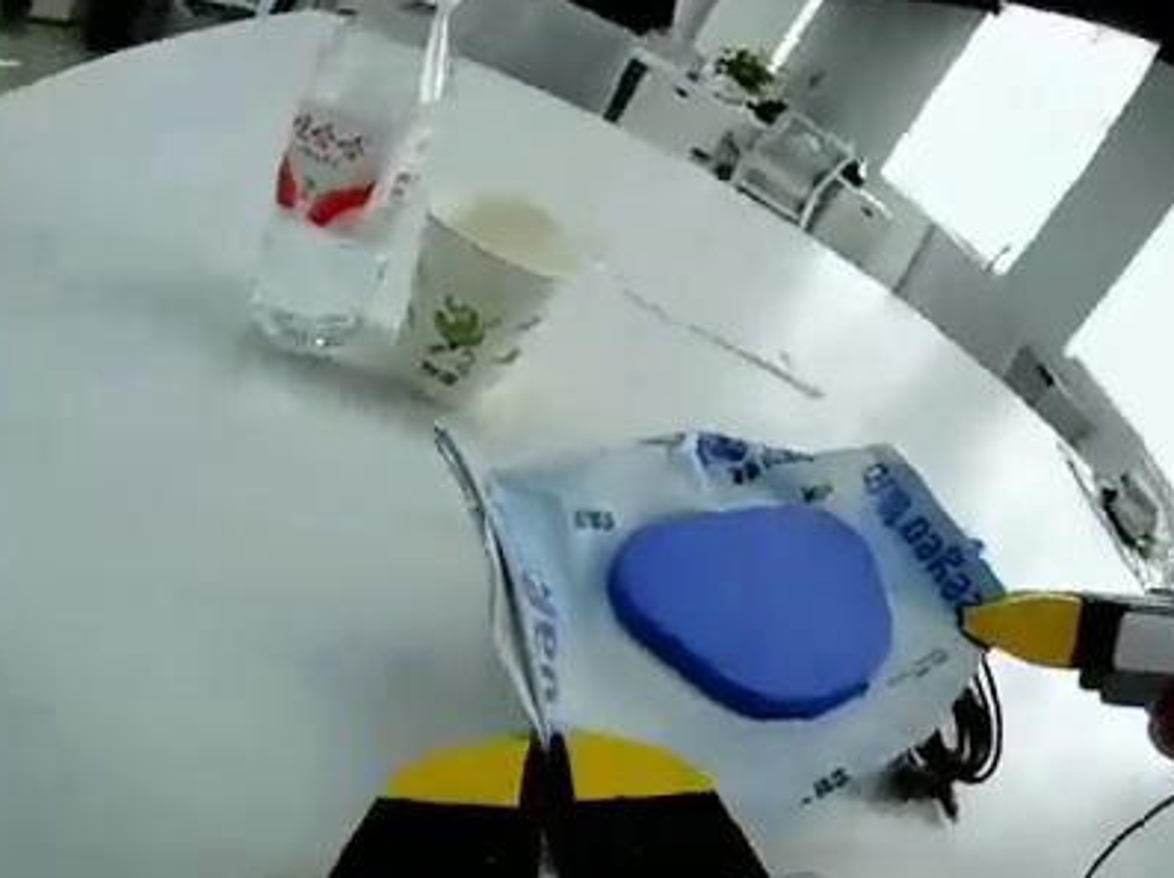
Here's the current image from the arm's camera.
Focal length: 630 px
Prompt: The paper cup located at column 480, row 332 — how wide is it in reality?
Response: 5.3 centimetres

Prompt: how far away is the paper cup located at column 480, row 332 from the camera in this shot
Response: 24.6 centimetres

Prompt: how long the paper cup located at column 480, row 332 in real life
Response: 9.7 centimetres

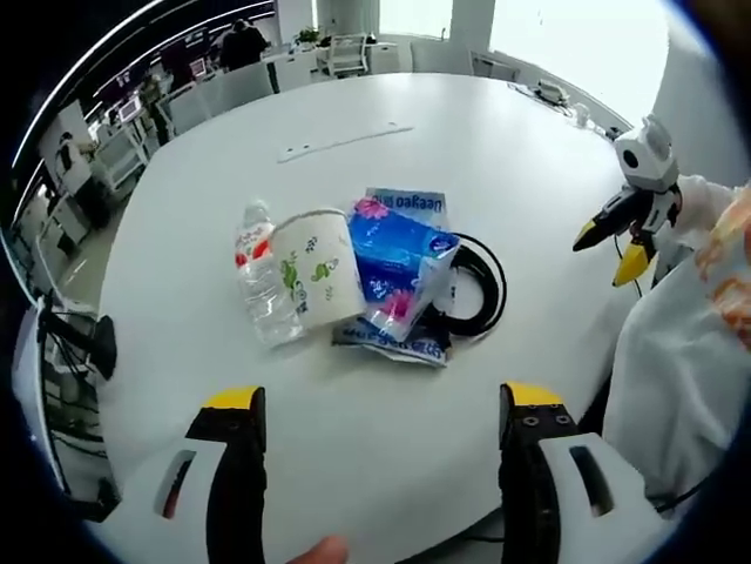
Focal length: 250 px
Prompt: how far away is the paper cup located at column 311, row 246 from the camera in this shot
Response: 16.9 centimetres

